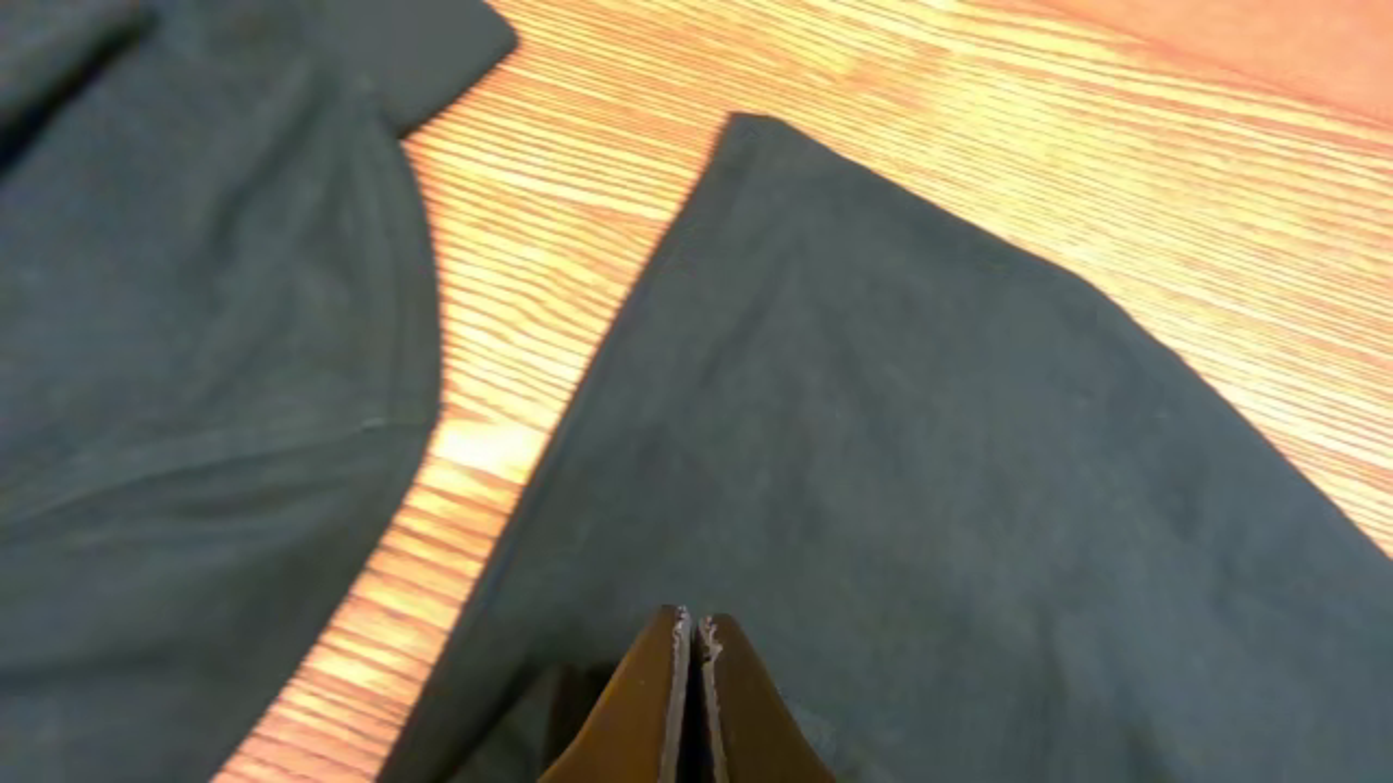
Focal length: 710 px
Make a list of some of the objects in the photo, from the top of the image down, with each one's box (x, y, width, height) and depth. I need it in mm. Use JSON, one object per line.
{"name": "dark gray cloth", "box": [0, 0, 511, 783], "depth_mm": 202}
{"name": "dark gray cloth", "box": [383, 117, 1010, 666], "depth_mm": 218}

